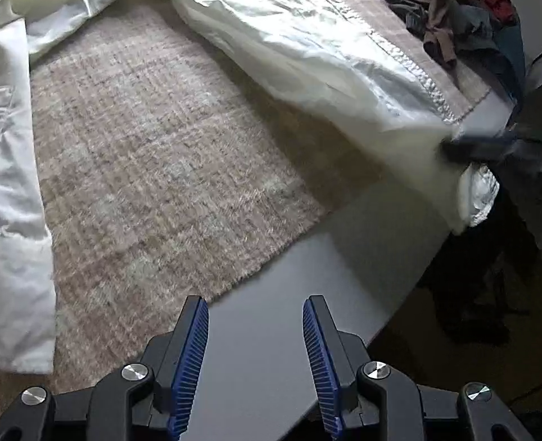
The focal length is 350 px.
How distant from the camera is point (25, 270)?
127 mm

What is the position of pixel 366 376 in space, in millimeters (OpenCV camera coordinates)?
(24, 38, 77)

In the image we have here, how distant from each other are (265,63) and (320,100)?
51 millimetres

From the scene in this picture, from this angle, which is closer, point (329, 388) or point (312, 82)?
point (329, 388)

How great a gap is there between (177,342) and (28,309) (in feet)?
0.286

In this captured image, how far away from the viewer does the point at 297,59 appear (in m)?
0.236

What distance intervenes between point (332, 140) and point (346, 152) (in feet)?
0.049

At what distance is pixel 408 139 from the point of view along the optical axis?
0.230m

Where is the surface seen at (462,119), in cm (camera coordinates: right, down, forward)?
(26.2, -13.5, 40.6)

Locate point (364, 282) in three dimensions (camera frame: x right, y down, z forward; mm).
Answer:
(65, 43, 232)

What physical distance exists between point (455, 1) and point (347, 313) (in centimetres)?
57.7

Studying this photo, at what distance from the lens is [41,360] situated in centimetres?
12.1

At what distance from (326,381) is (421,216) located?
24.1cm

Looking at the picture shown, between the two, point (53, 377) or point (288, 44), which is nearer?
point (53, 377)

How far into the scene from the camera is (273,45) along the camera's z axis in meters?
0.237

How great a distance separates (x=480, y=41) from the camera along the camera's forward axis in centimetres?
48.5

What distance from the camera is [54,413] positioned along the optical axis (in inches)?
2.46

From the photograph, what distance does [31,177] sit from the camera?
14.4 centimetres

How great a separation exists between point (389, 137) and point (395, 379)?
0.196 m

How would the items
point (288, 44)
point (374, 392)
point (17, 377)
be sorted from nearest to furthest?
point (374, 392) < point (17, 377) < point (288, 44)

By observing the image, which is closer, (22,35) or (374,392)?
(374,392)

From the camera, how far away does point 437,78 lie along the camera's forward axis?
422mm

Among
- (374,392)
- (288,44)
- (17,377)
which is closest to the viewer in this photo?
(374,392)
